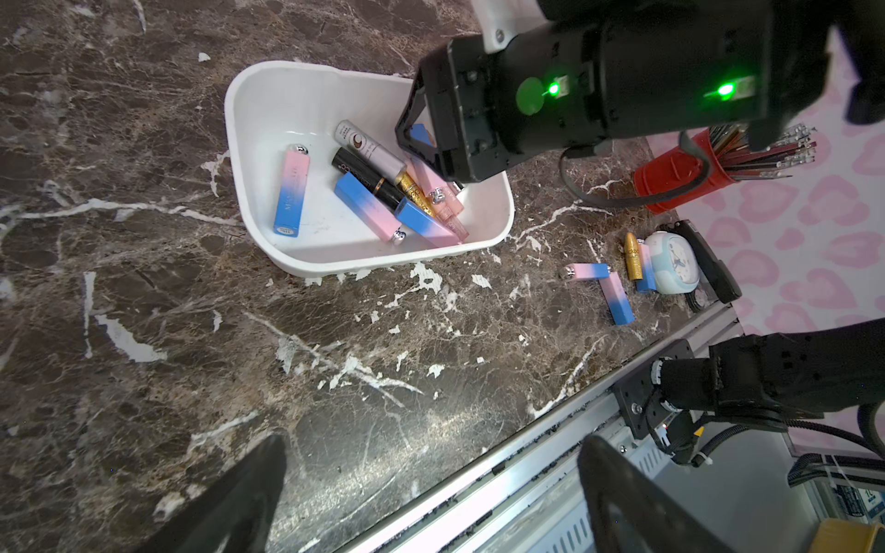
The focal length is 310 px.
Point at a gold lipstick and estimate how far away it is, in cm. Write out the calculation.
Position in the image: (631, 246)
Edge pixels: (629, 232), (635, 279)
Size in pixels = √((635 - 629)² + (279 - 232)²) = 47 px
True size ≈ 7.1 cm
Depth = focal length × true size / size in pixels = 310 × 7.1 / 47 = 46.8 cm
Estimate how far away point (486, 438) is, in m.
0.314
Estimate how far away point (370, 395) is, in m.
0.276
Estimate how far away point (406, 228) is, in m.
0.329
